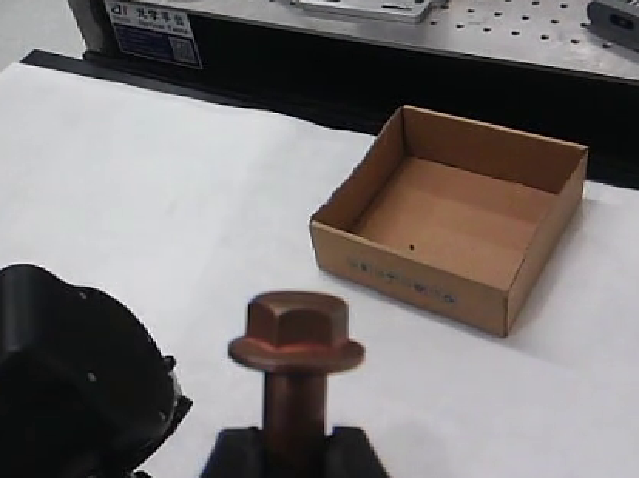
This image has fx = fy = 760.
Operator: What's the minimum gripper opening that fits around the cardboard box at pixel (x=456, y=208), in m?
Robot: Close to 0.155 m.
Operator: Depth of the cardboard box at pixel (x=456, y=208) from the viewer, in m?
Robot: Looks like 0.589 m.
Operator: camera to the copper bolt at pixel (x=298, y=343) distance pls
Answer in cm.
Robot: Roughly 10.4 cm.
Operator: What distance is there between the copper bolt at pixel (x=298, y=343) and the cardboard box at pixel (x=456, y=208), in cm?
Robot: Straight line: 50.3 cm.
